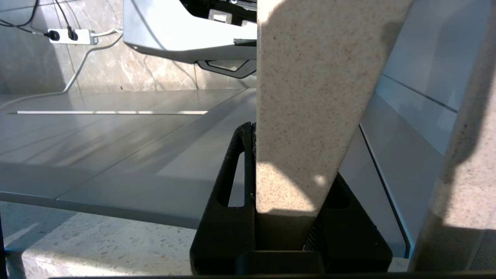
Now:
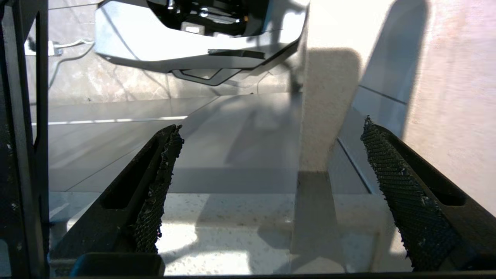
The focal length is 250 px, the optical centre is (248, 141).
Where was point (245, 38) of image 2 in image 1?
hidden
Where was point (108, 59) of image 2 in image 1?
[135, 48]
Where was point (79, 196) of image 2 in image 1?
[52, 214]
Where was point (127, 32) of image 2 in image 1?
[153, 21]
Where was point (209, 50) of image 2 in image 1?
[235, 40]
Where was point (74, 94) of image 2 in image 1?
[108, 82]
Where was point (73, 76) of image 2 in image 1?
[107, 64]
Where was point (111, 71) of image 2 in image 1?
[142, 60]
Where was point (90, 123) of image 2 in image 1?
[113, 114]
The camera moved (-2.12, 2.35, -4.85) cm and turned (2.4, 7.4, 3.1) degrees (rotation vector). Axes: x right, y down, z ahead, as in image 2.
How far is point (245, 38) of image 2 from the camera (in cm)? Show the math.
Match in image 1: hidden, so can't triangulate
Depth by eye ≈ 71.4 cm
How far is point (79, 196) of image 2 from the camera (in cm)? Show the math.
Match in image 1: (52, 214)
Lens distortion: small
With the camera's turn undone = (52, 214) rotated by (-2.4, -7.4, -3.1) degrees = (-5, 248)
Shift in x = -5 − 79 = -84 px
Pixels from centre = -5 − 248 = -253 px
Depth = (focal length × move right − pixels from centre × move ahead) ÷ shift = (250 × (-2.12) − (-253) × (-4.85)) ÷ (-84) = (-530 − 1227.05) ÷ (-84) = -1757.05 ÷ (-84) = 20.9 cm
